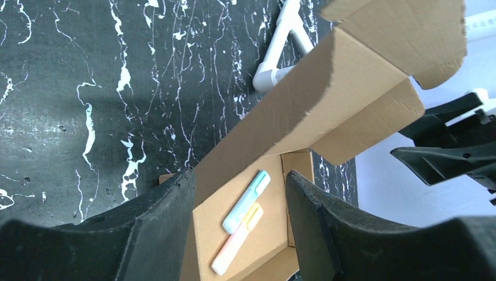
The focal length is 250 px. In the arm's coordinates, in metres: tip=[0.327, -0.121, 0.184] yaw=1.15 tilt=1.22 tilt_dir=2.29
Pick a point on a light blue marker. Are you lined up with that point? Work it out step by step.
Light blue marker: pixel (259, 184)
Going straight down, the gripper lands at: (117, 175)
Offset right in the picture ≈ 0.213 m
Offset up in the picture ≈ -0.010 m
Picture right, in the arm's axes = (cos(yaw), sin(yaw)) = (cos(1.15), sin(1.15)) = (0.408, 0.913)
Picture up, in the arm's axes = (-sin(yaw), cos(yaw)) = (-0.913, 0.408)
Move = offset right × picture right + offset up × picture up = 0.213 × (0.408, 0.913) + (-0.010) × (-0.913, 0.408) = (0.096, 0.190) m
Goal = tip + move = (0.327, -0.121) + (0.096, 0.190) = (0.423, 0.069) m
Length of the move = √(0.096² + 0.190²) = 0.213 m
Lined up (within 0.02 m)? 0.213 ≥ 0.02, so no
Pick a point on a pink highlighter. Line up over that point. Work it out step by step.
Pink highlighter: pixel (223, 260)
Going straight down, the gripper lands at: (117, 175)
Offset right in the picture ≈ 0.142 m
Offset up in the picture ≈ -0.112 m
Picture right, in the arm's axes = (cos(yaw), sin(yaw)) = (cos(1.15), sin(1.15)) = (0.408, 0.913)
Picture up, in the arm's axes = (-sin(yaw), cos(yaw)) = (-0.913, 0.408)
Move = offset right × picture right + offset up × picture up = 0.142 × (0.408, 0.913) + (-0.112) × (-0.913, 0.408) = (0.160, 0.084) m
Goal = tip + move = (0.327, -0.121) + (0.160, 0.084) = (0.487, -0.037) m
Length of the move = √(0.160² + 0.084²) = 0.181 m
Lined up to begin with (within 0.02 m)? 0.181 ≥ 0.02, so no
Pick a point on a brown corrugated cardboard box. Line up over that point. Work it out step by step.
Brown corrugated cardboard box: pixel (358, 116)
Going straight down, the gripper lands at: (117, 175)
Offset right in the picture ≈ 0.279 m
Offset up in the picture ≈ 0.090 m
Picture right, in the arm's axes = (cos(yaw), sin(yaw)) = (cos(1.15), sin(1.15)) = (0.408, 0.913)
Picture up, in the arm's axes = (-sin(yaw), cos(yaw)) = (-0.913, 0.408)
Move = offset right × picture right + offset up × picture up = 0.279 × (0.408, 0.913) + 0.090 × (-0.913, 0.408) = (0.032, 0.291) m
Goal = tip + move = (0.327, -0.121) + (0.032, 0.291) = (0.359, 0.170) m
Length of the move = √(0.032² + 0.291²) = 0.293 m
Lined up to begin with (within 0.02 m)? 0.293 ≥ 0.02, so no
